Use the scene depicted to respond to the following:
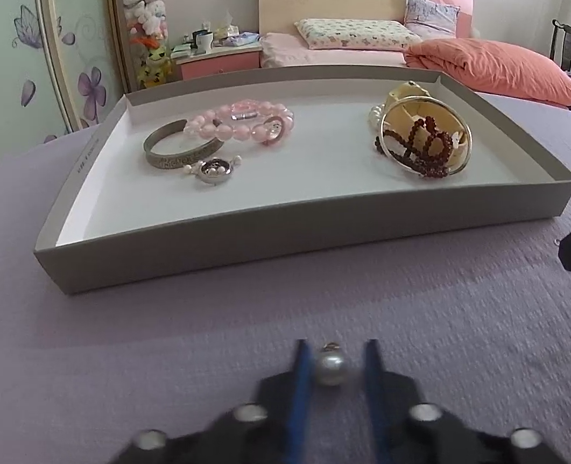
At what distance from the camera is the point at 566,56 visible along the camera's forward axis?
1.588 meters

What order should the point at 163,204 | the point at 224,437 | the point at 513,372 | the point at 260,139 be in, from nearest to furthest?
the point at 224,437, the point at 513,372, the point at 163,204, the point at 260,139

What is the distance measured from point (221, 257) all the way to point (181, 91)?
8.33 inches

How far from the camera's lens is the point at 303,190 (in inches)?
7.85

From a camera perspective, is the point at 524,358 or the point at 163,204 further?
the point at 163,204

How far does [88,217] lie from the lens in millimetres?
193

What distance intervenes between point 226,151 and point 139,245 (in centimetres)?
12.0

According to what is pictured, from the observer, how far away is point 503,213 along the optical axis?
0.534ft

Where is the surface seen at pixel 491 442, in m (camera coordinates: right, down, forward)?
(0.049, 0.051, 0.056)

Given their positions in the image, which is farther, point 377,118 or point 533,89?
point 533,89

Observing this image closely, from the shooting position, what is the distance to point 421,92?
9.43 inches

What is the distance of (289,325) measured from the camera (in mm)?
135

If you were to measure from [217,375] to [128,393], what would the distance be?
0.041 metres

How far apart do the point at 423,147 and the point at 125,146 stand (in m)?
0.239

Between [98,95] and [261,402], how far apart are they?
185.3cm

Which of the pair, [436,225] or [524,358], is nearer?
[524,358]

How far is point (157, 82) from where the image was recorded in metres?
1.745

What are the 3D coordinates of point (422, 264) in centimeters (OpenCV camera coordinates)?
(6.8, 1.6, 15.4)

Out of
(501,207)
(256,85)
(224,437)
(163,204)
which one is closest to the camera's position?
(224,437)

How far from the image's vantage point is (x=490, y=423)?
94 mm

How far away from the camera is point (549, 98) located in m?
0.964

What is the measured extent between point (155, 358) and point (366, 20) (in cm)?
217.4

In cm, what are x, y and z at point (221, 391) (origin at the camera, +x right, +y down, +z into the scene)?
(-2.7, 6.0, 11.6)
